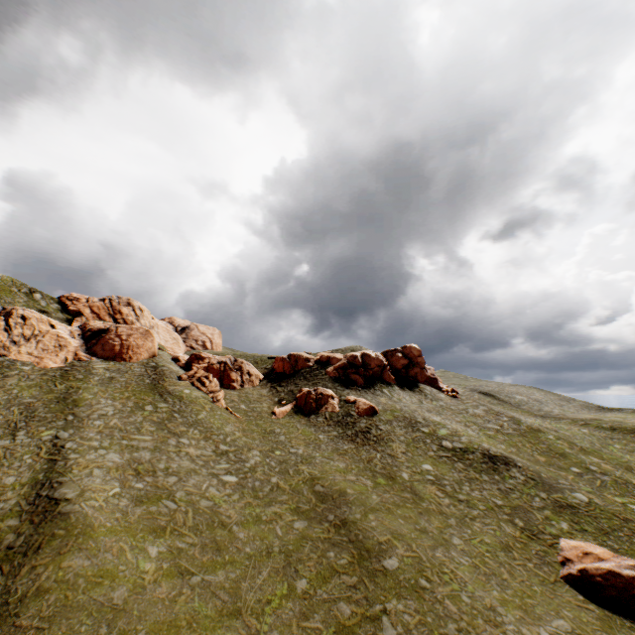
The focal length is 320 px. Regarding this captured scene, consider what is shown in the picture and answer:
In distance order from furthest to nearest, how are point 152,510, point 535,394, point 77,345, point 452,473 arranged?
point 535,394 → point 77,345 → point 452,473 → point 152,510

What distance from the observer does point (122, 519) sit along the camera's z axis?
70.0ft

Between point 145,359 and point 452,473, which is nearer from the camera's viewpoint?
point 452,473

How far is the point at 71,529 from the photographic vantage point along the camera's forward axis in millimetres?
19359

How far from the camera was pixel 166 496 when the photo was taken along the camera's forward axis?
24688mm

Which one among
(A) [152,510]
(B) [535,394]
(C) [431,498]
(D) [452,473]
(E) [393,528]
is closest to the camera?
(A) [152,510]

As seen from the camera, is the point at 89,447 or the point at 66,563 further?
the point at 89,447

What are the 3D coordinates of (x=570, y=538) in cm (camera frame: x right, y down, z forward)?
(2118, 1851, 2662)

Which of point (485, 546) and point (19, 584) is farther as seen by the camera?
point (485, 546)

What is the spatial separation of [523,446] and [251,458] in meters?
34.9

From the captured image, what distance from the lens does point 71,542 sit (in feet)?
60.8

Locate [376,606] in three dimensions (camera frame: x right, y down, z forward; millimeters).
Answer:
(3478, 17037, 18703)

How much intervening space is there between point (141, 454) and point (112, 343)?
25.6 meters

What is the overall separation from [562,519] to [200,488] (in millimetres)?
32126

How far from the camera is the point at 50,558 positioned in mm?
17641

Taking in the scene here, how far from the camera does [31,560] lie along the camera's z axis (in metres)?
17.5

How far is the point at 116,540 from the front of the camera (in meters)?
19.7

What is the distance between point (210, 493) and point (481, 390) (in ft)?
235

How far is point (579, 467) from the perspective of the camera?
37344 millimetres

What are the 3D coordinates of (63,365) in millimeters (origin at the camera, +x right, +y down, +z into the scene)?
(-32964, 6233, 41125)

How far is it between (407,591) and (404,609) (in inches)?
46.7

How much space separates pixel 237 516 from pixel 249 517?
0.93m

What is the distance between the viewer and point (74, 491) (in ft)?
73.2
